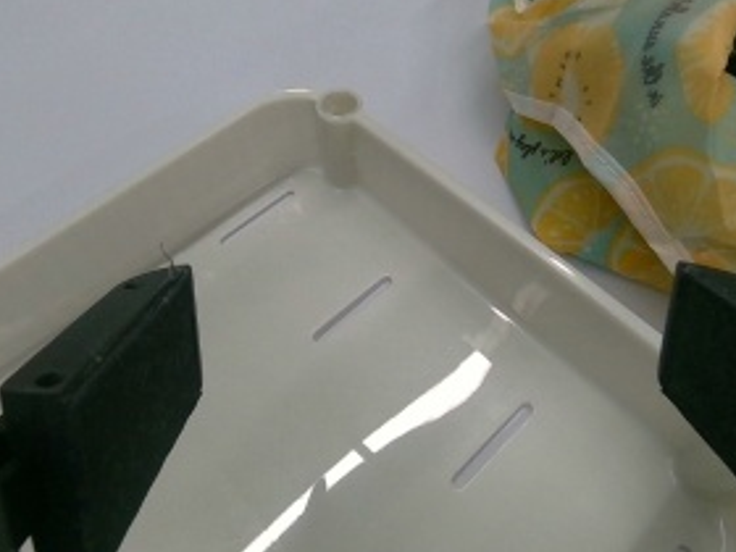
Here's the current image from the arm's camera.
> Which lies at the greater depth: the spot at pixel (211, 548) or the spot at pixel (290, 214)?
Depth comparison of the spot at pixel (211, 548) and the spot at pixel (290, 214): the farther is the spot at pixel (290, 214).
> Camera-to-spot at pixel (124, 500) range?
The estimated depth of the spot at pixel (124, 500) from the camera is 7.5 centimetres.
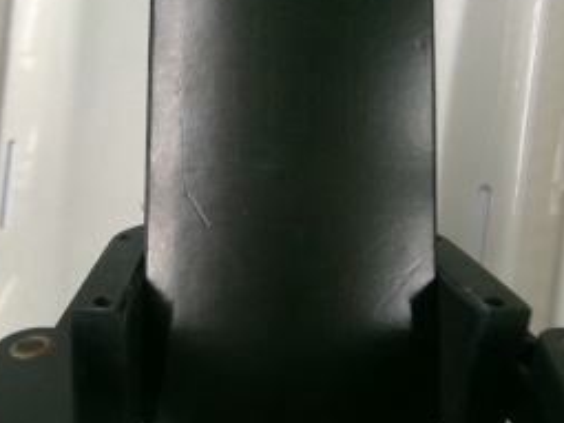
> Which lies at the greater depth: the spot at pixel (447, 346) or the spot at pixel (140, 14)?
Depth comparison of the spot at pixel (447, 346) and the spot at pixel (140, 14): the farther is the spot at pixel (140, 14).
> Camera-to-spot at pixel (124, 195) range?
The estimated depth of the spot at pixel (124, 195) from the camera is 17.7 centimetres.
